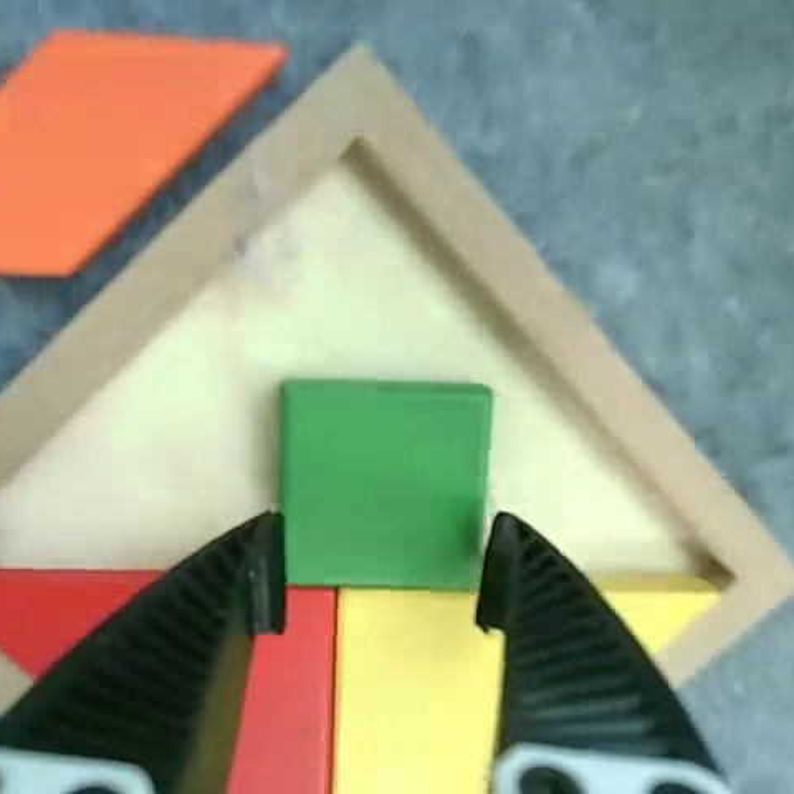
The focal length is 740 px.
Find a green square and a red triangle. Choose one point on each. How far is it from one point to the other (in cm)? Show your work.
Green square: at (384, 478), depth ≈ 12.6 cm
Red triangle: at (43, 606), depth ≈ 12.7 cm
Offset across the image ≈ 6.2 cm
Depth offset = 12.7 − 12.6 = 0.1 cm
Total distance = √(offset across the image² + depth offset²) = √(6.2² + 0.1²) = 6.2 cm
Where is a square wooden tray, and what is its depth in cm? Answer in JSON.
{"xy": [548, 315], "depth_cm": 12.4}
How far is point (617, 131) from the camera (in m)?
0.127
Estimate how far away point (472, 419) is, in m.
0.125
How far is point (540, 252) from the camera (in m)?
0.130
